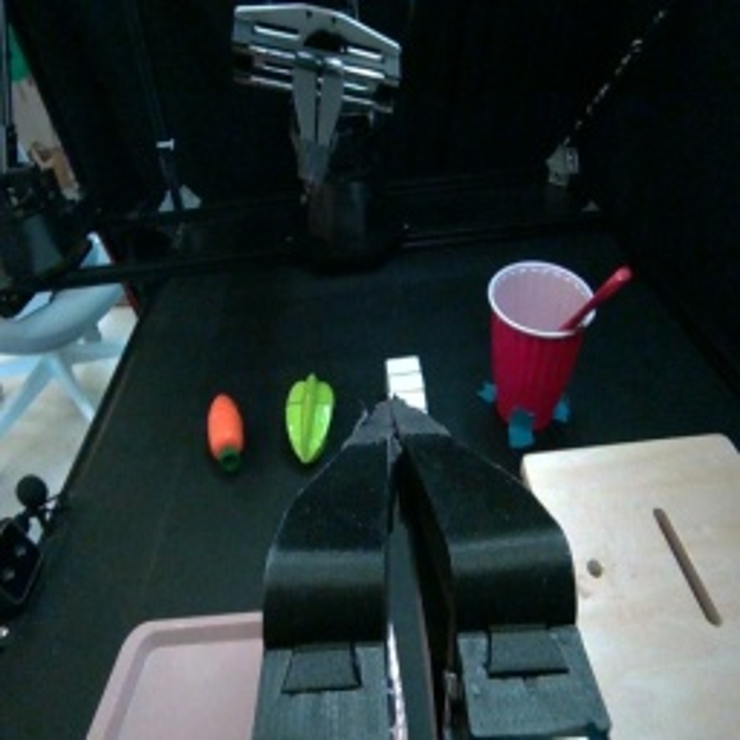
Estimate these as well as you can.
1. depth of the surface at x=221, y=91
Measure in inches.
Its depth is about 30.6 inches.
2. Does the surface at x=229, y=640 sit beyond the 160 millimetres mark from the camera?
yes
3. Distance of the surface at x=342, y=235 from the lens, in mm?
I'd estimate 690 millimetres.
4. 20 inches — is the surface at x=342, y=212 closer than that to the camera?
no
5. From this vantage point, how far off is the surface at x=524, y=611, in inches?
I'd say 2.2 inches.
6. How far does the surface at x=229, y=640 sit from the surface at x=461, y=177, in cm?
roughly 72.2 centimetres
